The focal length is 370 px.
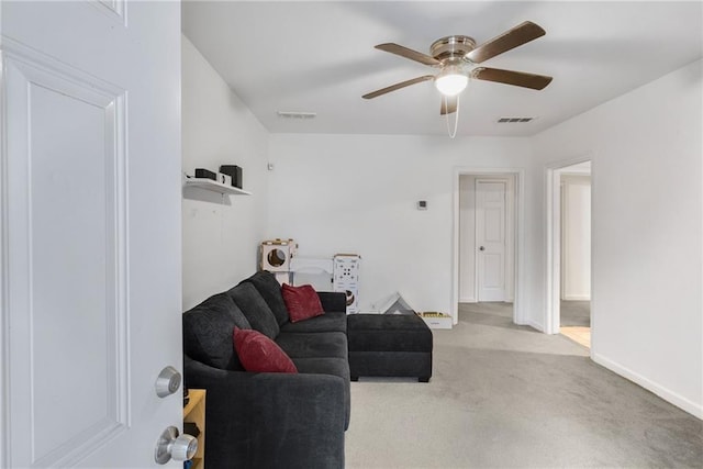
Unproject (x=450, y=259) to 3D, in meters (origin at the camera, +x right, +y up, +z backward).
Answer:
(1.33, -0.34, -4.96)

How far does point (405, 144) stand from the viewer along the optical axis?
4.92 metres

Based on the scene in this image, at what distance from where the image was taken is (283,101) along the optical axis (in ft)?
11.8

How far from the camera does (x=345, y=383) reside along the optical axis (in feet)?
6.38

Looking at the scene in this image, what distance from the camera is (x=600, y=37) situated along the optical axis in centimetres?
231

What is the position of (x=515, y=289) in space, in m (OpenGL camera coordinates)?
(2.22, -0.74, -5.00)

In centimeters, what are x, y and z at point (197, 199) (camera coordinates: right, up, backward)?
(-111, 25, -266)

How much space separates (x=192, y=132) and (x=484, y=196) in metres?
5.18

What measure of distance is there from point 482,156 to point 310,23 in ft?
11.3

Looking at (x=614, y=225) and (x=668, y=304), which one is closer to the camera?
(x=668, y=304)

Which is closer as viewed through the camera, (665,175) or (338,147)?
(665,175)

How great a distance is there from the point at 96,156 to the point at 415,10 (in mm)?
1978

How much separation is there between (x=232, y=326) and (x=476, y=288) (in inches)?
203

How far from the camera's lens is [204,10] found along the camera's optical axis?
79.7 inches

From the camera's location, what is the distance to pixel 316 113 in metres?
3.98

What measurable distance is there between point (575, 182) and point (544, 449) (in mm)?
5332

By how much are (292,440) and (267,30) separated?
2255 millimetres

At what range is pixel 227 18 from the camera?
6.94ft

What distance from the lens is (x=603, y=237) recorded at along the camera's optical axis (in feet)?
11.6

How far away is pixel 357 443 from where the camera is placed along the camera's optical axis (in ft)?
7.38

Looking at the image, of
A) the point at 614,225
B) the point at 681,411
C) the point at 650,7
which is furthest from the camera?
the point at 614,225

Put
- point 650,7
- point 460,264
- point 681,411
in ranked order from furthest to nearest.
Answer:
point 460,264 > point 681,411 > point 650,7

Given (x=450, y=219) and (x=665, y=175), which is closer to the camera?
(x=665, y=175)
